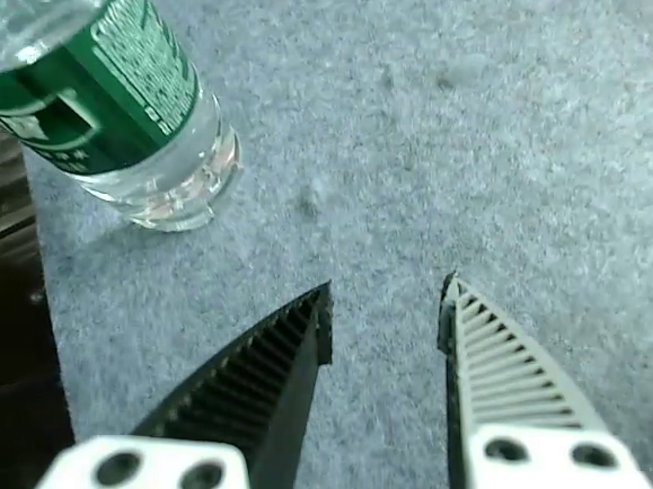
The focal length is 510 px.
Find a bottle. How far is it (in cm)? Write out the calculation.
Location: (125, 96)
Opposite edges: (20, 142), (175, 37)
Size in pixels = √((175 - 20)² + (142 - 37)²) = 187 px
Real size ≈ 5.8 cm
Depth = focal length · real size / size in pixels = 510 · 5.8 / 187 = 15.8 cm
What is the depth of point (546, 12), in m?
0.258
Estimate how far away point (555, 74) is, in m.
0.242
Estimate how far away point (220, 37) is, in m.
0.280
